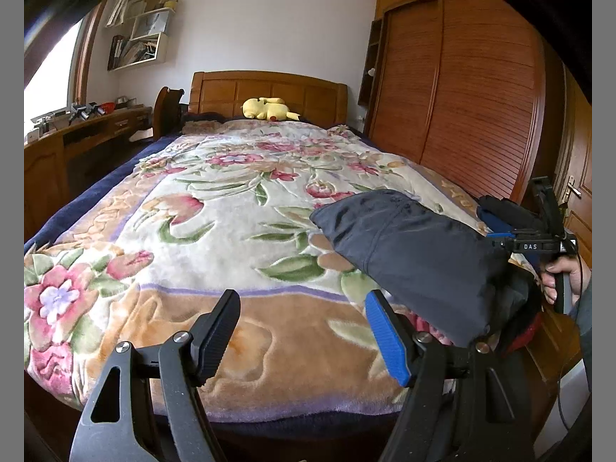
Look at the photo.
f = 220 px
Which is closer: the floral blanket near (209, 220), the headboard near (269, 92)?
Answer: the floral blanket
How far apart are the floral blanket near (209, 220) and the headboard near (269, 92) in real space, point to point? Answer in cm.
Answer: approximately 166.1 centimeters
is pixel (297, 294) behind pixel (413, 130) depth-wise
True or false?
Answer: false
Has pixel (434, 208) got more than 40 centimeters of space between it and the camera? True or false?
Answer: true
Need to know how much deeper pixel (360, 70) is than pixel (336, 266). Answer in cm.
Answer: approximately 128.7 centimeters
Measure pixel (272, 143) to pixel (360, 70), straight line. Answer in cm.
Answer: approximately 145.8 centimeters
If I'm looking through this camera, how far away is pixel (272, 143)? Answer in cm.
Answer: approximately 105.3 centimeters
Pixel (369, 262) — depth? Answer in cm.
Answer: approximately 28.8 centimeters
